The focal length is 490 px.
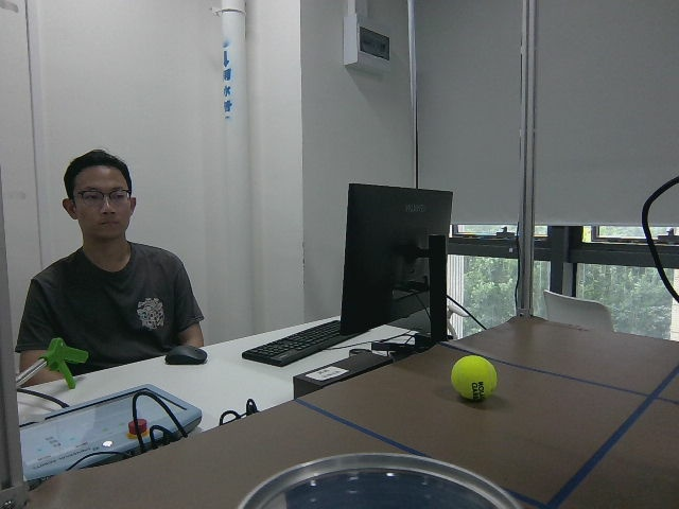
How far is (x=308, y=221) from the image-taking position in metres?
2.402

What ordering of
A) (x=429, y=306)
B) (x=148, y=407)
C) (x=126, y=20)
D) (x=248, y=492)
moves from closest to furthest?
(x=248, y=492) < (x=148, y=407) < (x=429, y=306) < (x=126, y=20)

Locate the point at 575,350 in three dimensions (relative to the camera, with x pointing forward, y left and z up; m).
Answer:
(1.008, -0.484, -0.193)

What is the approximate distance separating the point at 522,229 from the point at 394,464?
34.71 inches

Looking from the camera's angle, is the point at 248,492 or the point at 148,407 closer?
the point at 248,492

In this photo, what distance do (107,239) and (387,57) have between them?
72.45 inches

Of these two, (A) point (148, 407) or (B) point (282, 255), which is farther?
(B) point (282, 255)

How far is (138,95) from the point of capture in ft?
8.000

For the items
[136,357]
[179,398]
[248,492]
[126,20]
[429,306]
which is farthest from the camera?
[126,20]

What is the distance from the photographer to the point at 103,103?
2330 mm

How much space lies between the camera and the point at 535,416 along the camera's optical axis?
2.299ft

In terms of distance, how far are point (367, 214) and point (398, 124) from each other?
1.967 m

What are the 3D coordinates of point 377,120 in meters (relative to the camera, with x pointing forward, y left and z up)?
(2.714, -0.208, 0.752)

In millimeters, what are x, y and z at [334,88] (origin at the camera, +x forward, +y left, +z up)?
(2481, 24, 847)

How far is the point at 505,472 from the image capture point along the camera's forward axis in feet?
1.824

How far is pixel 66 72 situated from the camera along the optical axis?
221.5 centimetres

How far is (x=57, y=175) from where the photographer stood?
7.261ft

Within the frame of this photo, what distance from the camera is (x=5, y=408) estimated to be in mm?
473

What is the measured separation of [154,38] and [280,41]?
654mm

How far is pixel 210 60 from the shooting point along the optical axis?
2.684 metres

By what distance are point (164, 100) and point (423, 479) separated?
246.4cm

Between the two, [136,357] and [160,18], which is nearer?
[136,357]

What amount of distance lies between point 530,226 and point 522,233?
28mm
